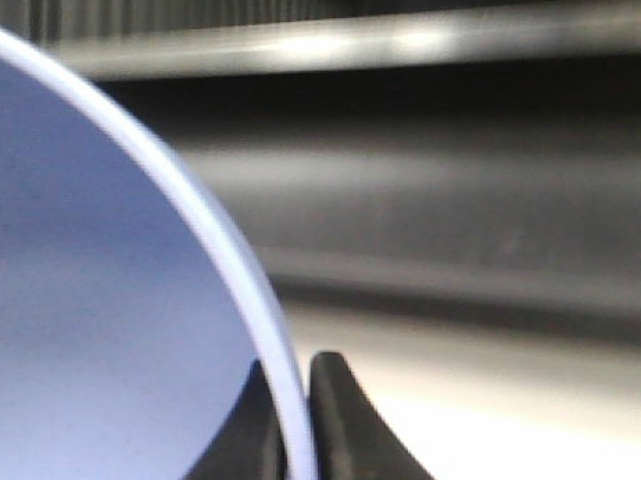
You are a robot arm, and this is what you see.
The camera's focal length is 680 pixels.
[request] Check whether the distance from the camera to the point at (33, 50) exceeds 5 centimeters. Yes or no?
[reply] Yes.
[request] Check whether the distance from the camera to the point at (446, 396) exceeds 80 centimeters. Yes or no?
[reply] No.
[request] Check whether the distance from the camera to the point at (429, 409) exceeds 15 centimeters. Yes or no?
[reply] Yes.
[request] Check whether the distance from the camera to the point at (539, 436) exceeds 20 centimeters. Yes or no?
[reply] Yes.
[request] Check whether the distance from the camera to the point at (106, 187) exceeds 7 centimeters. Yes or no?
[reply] Yes.
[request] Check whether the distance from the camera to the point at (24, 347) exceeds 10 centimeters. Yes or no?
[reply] Yes.
